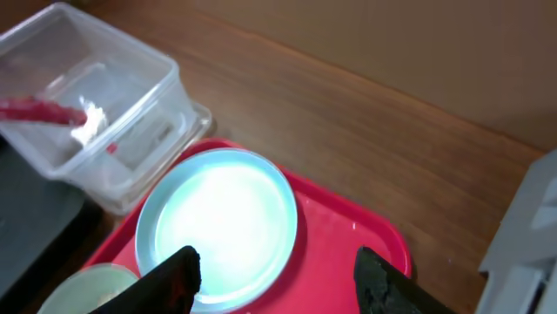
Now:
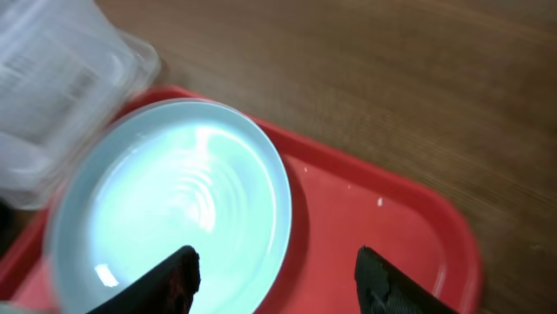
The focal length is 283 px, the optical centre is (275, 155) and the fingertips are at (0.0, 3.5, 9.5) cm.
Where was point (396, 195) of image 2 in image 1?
[364, 222]
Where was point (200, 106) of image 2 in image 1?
[242, 155]
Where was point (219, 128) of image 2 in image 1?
[253, 170]
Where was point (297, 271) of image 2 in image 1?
[296, 269]
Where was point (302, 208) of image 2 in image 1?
[303, 227]
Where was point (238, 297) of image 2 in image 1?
[255, 280]
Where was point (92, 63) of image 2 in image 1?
[173, 120]
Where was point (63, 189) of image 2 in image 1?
[143, 200]
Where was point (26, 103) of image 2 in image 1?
[133, 143]
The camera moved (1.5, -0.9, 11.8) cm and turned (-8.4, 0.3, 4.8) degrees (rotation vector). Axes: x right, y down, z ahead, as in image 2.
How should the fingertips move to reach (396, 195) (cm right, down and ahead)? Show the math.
Same point in image 1: (364, 222)
Lens distortion: small
Without the rotation = (364, 222) rotated by (8.4, -0.3, -4.8) degrees = (364, 172)
Parallax in x = 364 − 396 = -32 px
Pixels from centre = 364 − 275 = 89 px
Depth = (focal length × move right − pixels from centre × move ahead) ÷ parallax = (283 × 1.5 − 89 × 11.8) ÷ (-32) = (424.5 − 1050.2) ÷ (-32) = -625.7 ÷ (-32) = 19.6 cm
Right of the camera = (x − centre x) × depth ÷ focal length = (396 − 275) × 19.6 ÷ 283 = 8.4 cm
Down from the camera = (y − centre y) × depth ÷ focal length = (195 − 155) × 19.6 ÷ 283 = 2.8 cm
Offset = (right, down, depth) − fingertips = (8.4, 2.8, 19.6) − (0.0, 3.5, 9.5) = (8.4, -0.7, 10.1) cm
Between the fingers? no
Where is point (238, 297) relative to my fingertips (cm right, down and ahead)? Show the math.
Same point in image 1: (255, 280)
Lens distortion: small
Without the rotation = (255, 280) rotated by (8.4, -0.3, -4.8) degrees = (263, 234)
Parallax in y = 234 − 297 = -63 px
Pixels from centre = 234 − 155 = 79 px
Depth = (focal length × move down − pixels from centre × move ahead) ÷ parallax = (283 × (-0.9) − 79 × 11.8) ÷ (-63) = (-254.7 − 932.2) ÷ (-63) = -1186.9 ÷ (-63) = 18.8 cm
Right of the camera = (x − centre x) × depth ÷ focal length = (238 − 275) × 18.8 ÷ 283 = -2.5 cm
Down from the camera = (y − centre y) × depth ÷ focal length = (297 − 155) × 18.8 ÷ 283 = 9.4 cm
Offset = (right, down, depth) − fingertips = (-2.5, 9.4, 18.8) − (0.0, 3.5, 9.5) = (-2.5, 5.9, 9.3) cm
Between the fingers? no
